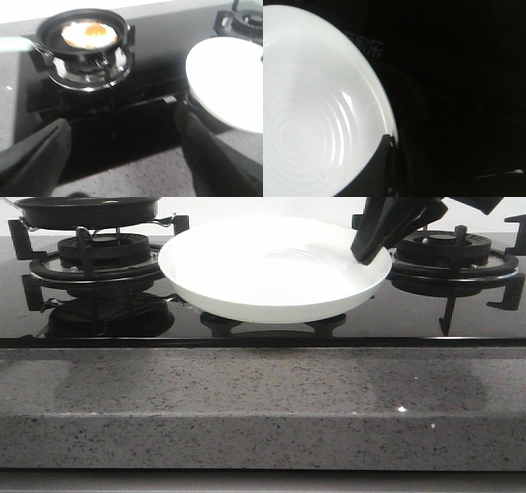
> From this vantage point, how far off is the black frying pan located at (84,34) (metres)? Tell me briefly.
0.384 metres from the camera.
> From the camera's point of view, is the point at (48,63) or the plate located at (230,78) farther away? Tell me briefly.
The point at (48,63).
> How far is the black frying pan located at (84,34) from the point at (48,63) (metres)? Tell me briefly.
Best guess: 0.091 metres.
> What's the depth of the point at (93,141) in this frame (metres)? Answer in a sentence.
It's about 0.301 metres away.
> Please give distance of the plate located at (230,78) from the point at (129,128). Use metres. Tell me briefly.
Roughly 0.179 metres.
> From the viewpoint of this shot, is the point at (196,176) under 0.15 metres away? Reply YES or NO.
YES
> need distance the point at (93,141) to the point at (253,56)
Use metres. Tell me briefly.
About 0.311 metres apart.
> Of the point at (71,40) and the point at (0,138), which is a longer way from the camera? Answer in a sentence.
That would be the point at (71,40).
